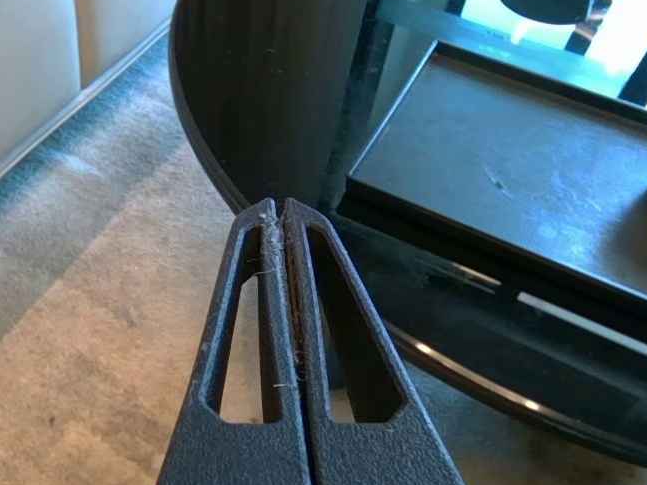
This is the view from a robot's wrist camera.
(1) Depth reading at the point at (82,250)? I need it in mm. No need to be exact. Leave out the unit.
Solution: 1029
(2) Is the gap between the camera and the point at (56,219) smaller than 530 millimeters? (Y/N)
Solution: N
(3) Can you see whether the point at (150,77) or the point at (161,303) is farther from the camera?
Solution: point at (150,77)
(4) What's the range from the camera to the point at (512,7)? I need it in mm. No need to be exact. Leave out the unit.
Solution: 808
(5) i need the depth for the point at (133,266)
I need it in mm. No need to be exact. Leave out the unit.
Solution: 1020
(6) How far from the camera would you say the point at (147,245) is? I need it in mm. No need to be exact. Leave out the unit.
Solution: 1054
(7) what is distance between the point at (512,7) and the point at (161,303)
I need it in mm. No need to be exact. Leave out the unit.
Solution: 617
